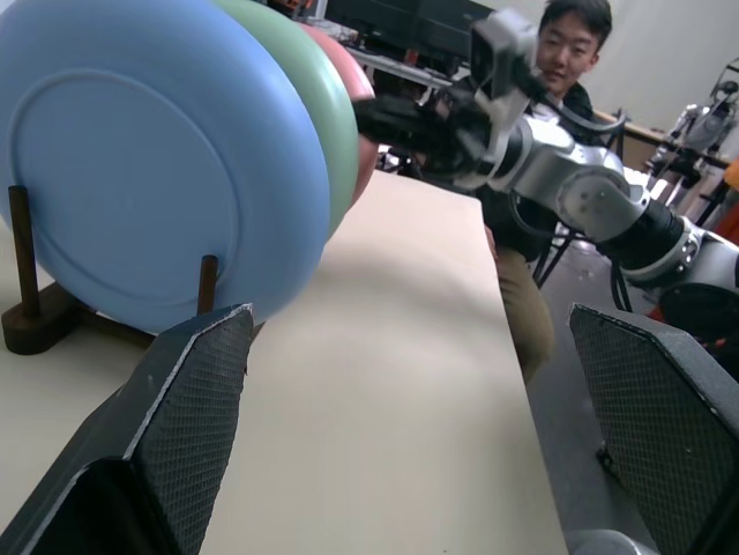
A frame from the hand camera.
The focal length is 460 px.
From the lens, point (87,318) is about 28.5 centimeters away.
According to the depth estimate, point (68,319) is 27.6 centimeters from the camera.
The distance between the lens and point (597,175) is 36.5 centimeters.
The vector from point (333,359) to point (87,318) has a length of 16.3 centimeters.
